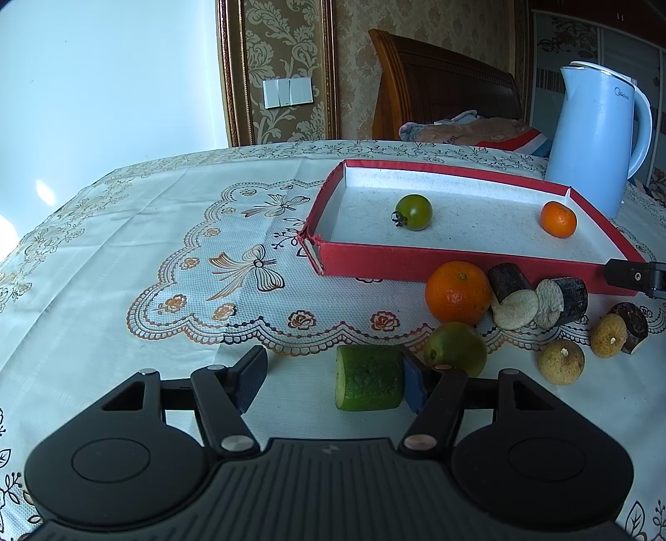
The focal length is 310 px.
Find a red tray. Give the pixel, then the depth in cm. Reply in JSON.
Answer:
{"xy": [374, 261], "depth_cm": 21.0}

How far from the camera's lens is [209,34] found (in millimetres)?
607

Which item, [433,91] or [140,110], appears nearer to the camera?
[140,110]

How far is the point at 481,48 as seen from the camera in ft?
4.907

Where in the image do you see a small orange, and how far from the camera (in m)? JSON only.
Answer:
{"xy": [559, 219], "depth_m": 0.258}

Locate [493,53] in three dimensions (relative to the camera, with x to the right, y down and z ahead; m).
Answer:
(1.216, -1.655, 1.617)

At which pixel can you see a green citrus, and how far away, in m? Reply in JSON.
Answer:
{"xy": [456, 350], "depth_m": 0.143}

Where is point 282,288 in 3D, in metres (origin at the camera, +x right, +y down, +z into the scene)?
(-0.034, 0.008, 0.224)

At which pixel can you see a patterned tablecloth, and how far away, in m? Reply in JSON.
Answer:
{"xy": [187, 250], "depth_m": 0.271}

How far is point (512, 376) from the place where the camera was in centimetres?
8.3

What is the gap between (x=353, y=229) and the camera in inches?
11.22

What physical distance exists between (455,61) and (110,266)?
1.770 m

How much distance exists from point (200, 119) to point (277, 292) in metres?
0.767

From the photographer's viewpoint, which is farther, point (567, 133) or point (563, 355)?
point (567, 133)

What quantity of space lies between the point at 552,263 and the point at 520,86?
303.6cm

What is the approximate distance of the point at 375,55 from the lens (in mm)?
1028

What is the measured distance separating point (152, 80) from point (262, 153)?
0.461 meters

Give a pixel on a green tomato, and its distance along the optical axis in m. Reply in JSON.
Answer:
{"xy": [413, 212], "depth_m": 0.266}

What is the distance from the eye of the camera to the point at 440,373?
0.319ft

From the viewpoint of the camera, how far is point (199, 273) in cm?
24.2

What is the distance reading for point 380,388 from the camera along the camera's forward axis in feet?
0.431

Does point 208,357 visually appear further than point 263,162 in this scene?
No
